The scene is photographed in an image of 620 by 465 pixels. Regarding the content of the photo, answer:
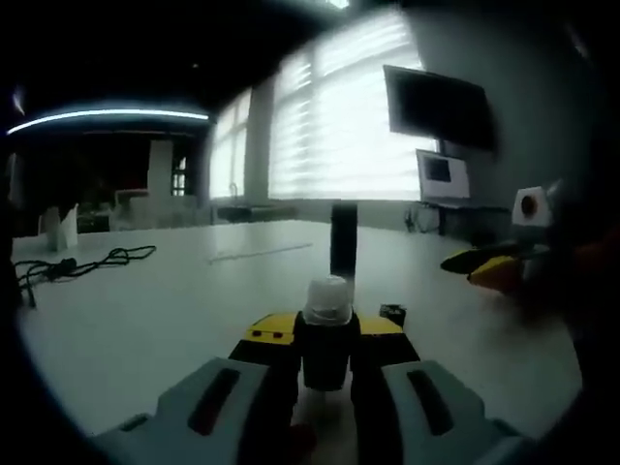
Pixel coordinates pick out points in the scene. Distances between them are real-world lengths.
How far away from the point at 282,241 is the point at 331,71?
1.787m

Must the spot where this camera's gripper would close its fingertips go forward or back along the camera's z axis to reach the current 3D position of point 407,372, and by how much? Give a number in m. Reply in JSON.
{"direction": "back", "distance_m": 0.074}

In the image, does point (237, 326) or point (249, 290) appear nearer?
point (237, 326)

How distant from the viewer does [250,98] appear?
260.2cm

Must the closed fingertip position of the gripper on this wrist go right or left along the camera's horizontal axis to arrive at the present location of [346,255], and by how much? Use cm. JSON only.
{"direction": "right", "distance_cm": 3.7}

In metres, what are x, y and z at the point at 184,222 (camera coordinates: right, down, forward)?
(-0.808, -0.007, 1.082)

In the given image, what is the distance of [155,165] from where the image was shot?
3.701m

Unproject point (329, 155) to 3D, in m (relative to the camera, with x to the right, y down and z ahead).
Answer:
(0.118, -0.563, 1.635)

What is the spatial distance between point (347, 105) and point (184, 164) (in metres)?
4.866

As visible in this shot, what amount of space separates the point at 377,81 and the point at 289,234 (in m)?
1.382

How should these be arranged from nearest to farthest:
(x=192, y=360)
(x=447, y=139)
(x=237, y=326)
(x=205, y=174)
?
1. (x=192, y=360)
2. (x=237, y=326)
3. (x=447, y=139)
4. (x=205, y=174)

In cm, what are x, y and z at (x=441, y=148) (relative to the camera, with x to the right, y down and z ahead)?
(72.2, -43.0, 96.3)

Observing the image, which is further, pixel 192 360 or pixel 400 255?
pixel 400 255

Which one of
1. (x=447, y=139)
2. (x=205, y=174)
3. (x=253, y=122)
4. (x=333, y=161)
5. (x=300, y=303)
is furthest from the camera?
(x=205, y=174)

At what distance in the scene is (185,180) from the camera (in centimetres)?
458.4

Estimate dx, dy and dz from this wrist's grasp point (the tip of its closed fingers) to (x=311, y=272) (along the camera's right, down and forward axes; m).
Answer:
(-0.005, 0.033, 0.220)

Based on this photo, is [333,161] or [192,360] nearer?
[192,360]

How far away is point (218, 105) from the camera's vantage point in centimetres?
348.5

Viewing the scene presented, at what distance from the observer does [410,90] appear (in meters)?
0.721

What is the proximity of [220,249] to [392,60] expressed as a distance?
1699 millimetres

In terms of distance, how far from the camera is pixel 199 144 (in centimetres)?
434.7

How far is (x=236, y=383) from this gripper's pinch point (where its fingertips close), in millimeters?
82

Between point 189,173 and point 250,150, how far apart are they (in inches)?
129.66

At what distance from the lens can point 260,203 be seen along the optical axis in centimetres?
239.1

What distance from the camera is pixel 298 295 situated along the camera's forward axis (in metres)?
0.254

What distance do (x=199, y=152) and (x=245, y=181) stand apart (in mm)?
2882

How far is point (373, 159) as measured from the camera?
1.359 m
